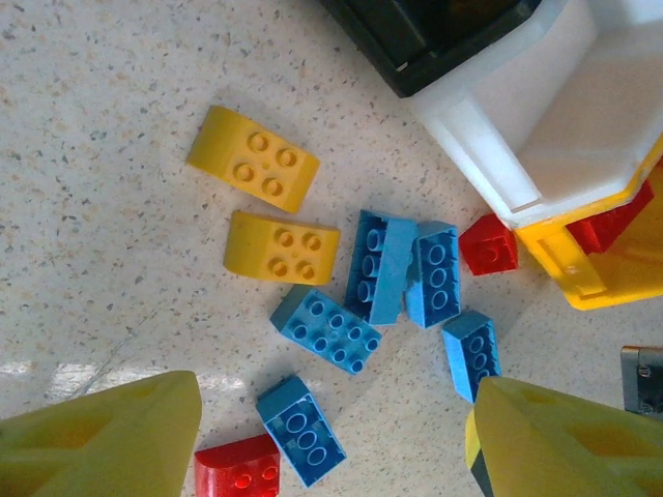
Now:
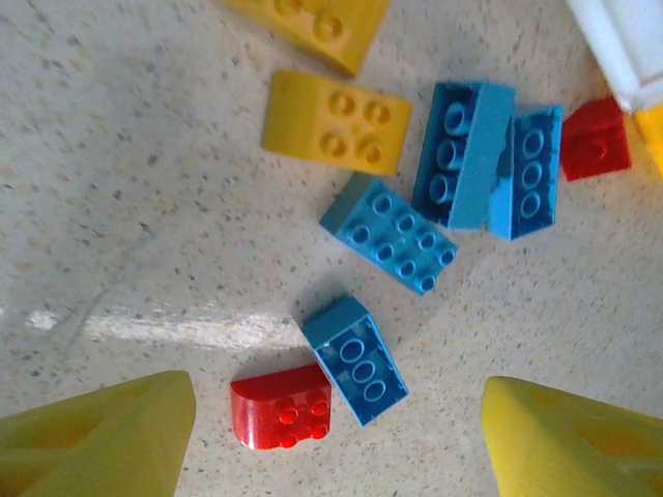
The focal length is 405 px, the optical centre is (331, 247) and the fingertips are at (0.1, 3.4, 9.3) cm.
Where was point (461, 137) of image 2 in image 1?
[378, 253]
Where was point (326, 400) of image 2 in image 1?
[275, 465]
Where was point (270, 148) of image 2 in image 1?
[230, 269]
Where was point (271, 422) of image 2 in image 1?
[228, 487]
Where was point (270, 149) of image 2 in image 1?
[230, 269]
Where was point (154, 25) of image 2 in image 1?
[145, 186]
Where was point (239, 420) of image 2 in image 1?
[201, 486]
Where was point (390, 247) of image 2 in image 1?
[324, 340]
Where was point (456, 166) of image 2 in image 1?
[374, 275]
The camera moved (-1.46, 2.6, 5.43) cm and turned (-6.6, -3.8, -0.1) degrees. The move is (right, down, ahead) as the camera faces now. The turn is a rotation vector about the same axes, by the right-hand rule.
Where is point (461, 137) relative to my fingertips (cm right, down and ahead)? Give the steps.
In image 1: (378, 253)
Lens distortion: small
With the camera's turn undone = (378, 253) rotated by (6.6, 3.8, 0.1) degrees = (406, 206)
Parallax in y = 206 - 137 = 69 px
Pixels from centre = 206 - 247 = -41 px
Depth = (focal length · move down - pixels from centre · move ahead) / parallax = (405 · 2.6 - (-41) · 5.43) / 69 = (1053 - (-222.63)) / 69 = 1275.63 / 69 = 18.5 cm
Right of the camera = (x - centre x) · depth / focal length = (461 - 331) · 18.5 / 405 = 5.9 cm
Down from the camera = (y - centre y) · depth / focal length = (137 - 247) · 18.5 / 405 = -5.0 cm
From the fingertips = (right, down, depth) - fingertips = (5.9, -5.0, 18.5) - (0.1, 3.4, 9.3) = (5.8, -8.4, 9.2) cm
Between the fingers? no
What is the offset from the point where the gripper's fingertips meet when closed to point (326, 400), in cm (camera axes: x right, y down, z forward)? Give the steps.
In image 1: (275, 465)
Lens distortion: small
With the camera's turn undone = (275, 465) rotated by (6.6, 3.8, 0.1) degrees = (304, 407)
Parallax in x = 304 - 326 = -22 px
Pixels from centre = 304 - 331 = -27 px
Depth = (focal length · move right - pixels from centre · move ahead) / parallax = (405 · (-1.46) - (-27) · 5.43) / (-22) = (-591.3 - (-146.61)) / (-22) = -444.69 / (-22) = 20.2 cm
Right of the camera = (x - centre x) · depth / focal length = (326 - 331) · 20.2 / 405 = -0.2 cm
Down from the camera = (y - centre y) · depth / focal length = (400 - 247) · 20.2 / 405 = 7.6 cm
From the fingertips = (right, down, depth) - fingertips = (-0.2, 7.6, 20.2) - (0.1, 3.4, 9.3) = (-0.3, 4.2, 10.9) cm
Between the fingers? no
